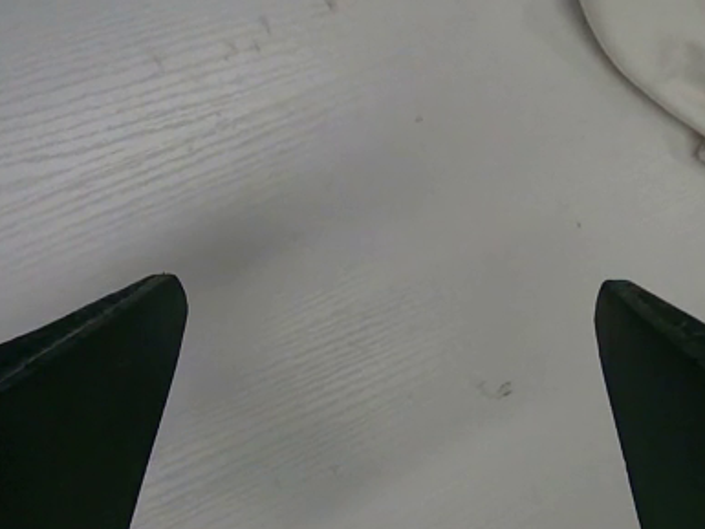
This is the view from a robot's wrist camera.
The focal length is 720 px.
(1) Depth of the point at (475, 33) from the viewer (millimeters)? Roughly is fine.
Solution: 313
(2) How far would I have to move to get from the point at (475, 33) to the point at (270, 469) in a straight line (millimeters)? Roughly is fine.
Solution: 210
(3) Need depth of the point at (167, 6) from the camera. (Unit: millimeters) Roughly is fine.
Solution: 285
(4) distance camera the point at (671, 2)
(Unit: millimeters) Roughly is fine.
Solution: 314
